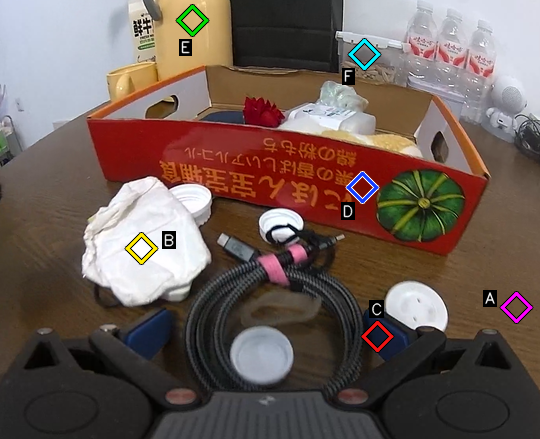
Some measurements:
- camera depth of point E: 0.384 meters.
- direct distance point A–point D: 0.150 meters.
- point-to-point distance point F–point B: 0.462 meters.
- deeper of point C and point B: Point B.
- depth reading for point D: 0.182 meters.
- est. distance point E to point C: 0.493 meters.
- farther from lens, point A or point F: Point F.
